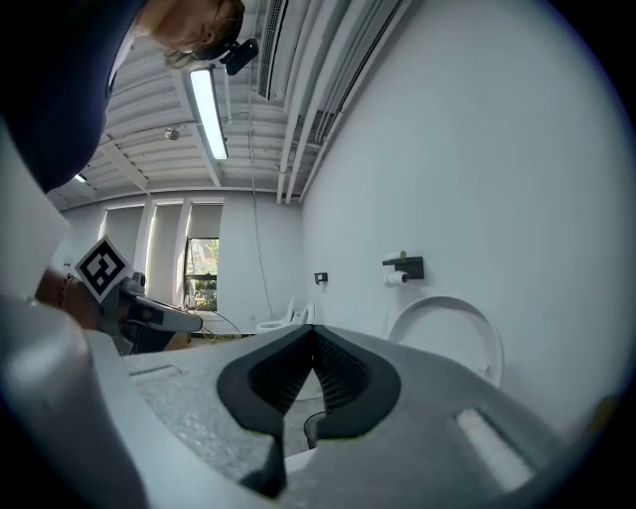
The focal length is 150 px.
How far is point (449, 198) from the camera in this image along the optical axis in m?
0.443

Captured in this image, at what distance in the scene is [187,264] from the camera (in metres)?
2.411

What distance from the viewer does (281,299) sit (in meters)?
2.524

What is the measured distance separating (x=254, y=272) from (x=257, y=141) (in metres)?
2.058

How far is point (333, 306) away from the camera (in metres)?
1.461

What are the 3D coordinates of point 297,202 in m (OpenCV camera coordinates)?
(-0.337, -0.991, 2.928)

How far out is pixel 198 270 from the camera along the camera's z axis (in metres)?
2.461

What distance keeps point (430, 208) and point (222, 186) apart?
9.990 ft

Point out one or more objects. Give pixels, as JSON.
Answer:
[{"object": "raised lid", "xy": [449, 328]}]

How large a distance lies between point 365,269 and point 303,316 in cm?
74.4

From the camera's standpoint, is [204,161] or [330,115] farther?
[204,161]

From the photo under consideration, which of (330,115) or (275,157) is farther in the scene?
(275,157)

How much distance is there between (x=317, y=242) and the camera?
198.6 centimetres

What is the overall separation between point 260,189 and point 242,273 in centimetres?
156.5

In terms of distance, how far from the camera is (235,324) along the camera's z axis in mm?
2251

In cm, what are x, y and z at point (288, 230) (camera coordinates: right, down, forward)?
(-48.3, -40.3, 278.2)

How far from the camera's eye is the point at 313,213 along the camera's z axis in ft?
7.124
